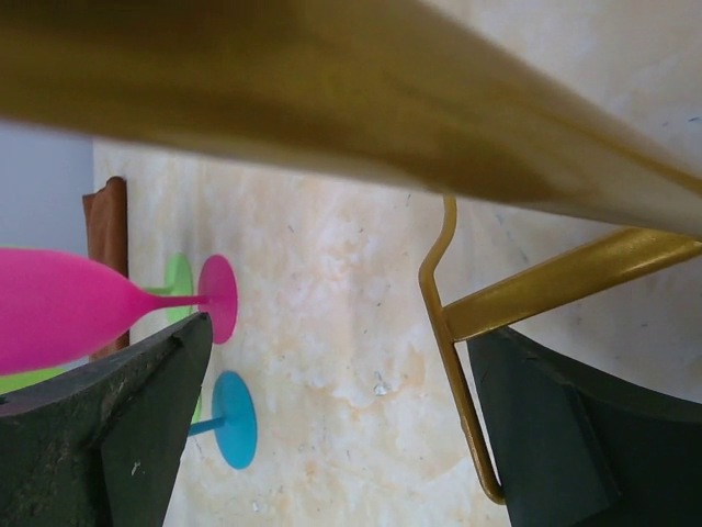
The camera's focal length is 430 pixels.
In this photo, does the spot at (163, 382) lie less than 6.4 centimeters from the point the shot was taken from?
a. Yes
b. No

b.

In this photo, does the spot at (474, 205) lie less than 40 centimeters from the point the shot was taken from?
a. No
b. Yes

b.

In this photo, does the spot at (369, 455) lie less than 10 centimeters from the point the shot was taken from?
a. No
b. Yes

a.

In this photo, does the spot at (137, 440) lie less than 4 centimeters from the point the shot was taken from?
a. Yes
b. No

b.

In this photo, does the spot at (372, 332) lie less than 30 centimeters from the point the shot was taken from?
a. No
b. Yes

b.

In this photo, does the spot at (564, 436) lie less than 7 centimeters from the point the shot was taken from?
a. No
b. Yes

a.

